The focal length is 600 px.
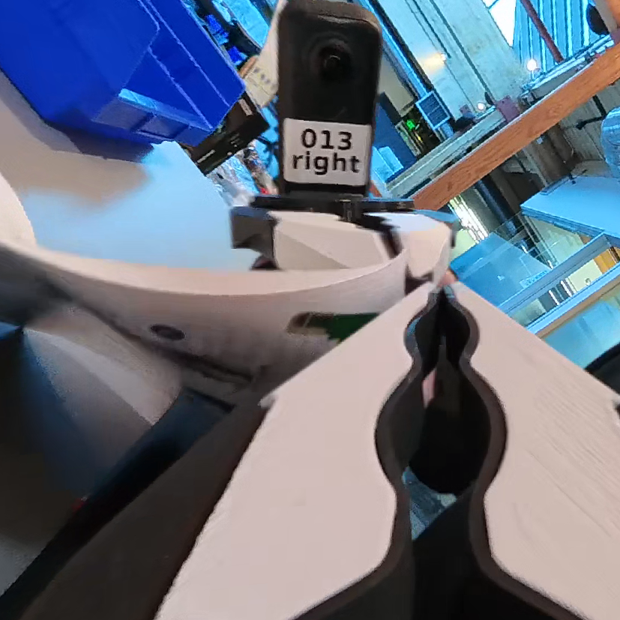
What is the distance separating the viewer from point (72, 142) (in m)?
0.484

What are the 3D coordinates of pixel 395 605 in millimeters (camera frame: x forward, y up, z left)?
(69, -35, -11)

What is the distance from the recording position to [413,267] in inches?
6.45

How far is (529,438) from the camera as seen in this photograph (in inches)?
3.22

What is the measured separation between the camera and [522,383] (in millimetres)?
93

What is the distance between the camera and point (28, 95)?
1.529ft

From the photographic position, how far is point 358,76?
27.9cm

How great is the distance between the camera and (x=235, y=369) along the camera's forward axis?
0.160 metres

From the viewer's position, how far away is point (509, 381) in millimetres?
94

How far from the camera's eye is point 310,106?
0.286 meters
